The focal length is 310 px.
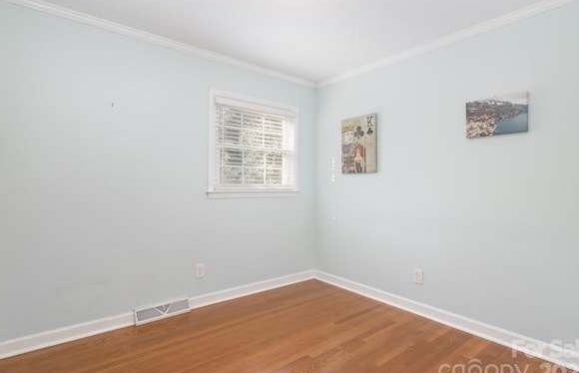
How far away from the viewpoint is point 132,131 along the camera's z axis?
260cm

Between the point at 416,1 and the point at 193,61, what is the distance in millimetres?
1970

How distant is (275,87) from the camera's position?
138 inches

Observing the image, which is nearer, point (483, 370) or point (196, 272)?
point (483, 370)

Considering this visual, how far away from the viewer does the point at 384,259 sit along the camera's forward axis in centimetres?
309

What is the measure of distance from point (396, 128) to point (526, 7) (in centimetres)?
126

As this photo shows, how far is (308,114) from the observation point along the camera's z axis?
383 centimetres

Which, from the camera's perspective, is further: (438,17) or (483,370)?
(438,17)

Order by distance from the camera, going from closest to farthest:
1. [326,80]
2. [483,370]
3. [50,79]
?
1. [483,370]
2. [50,79]
3. [326,80]

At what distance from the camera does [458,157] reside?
8.31 feet

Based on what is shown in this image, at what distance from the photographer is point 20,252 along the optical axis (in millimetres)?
2163

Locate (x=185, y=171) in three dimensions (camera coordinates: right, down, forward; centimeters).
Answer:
(-97, -14, 288)

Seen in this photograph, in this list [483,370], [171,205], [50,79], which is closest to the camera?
[483,370]

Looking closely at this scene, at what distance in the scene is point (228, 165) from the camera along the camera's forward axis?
318 cm

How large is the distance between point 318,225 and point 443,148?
1.77 metres

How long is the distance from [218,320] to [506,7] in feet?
10.8

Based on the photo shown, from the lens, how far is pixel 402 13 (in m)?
2.27

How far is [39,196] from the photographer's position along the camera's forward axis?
2233 mm

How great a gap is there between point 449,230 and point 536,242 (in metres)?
0.60

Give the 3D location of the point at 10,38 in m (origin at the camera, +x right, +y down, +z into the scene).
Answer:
(-1.92, -1.02, 2.15)

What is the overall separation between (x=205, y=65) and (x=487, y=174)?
2686 mm

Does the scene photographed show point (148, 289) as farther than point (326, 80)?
No

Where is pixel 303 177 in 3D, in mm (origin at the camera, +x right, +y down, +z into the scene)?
(181, -116, 3779)
